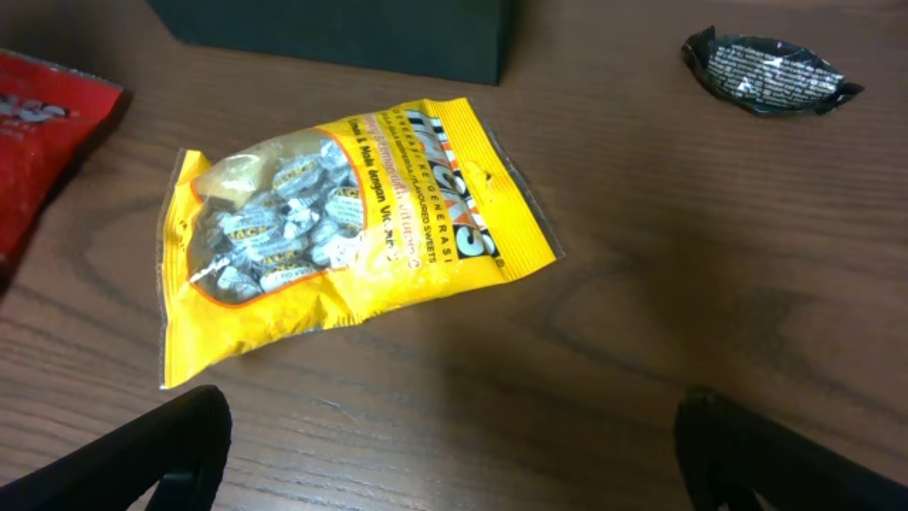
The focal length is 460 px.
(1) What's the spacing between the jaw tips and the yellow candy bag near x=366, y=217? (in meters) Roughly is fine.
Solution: 0.11
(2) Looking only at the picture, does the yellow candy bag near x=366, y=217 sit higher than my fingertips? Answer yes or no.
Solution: yes
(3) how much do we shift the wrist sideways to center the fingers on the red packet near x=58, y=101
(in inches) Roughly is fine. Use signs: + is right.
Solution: -8
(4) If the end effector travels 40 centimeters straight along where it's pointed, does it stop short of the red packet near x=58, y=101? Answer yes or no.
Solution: no
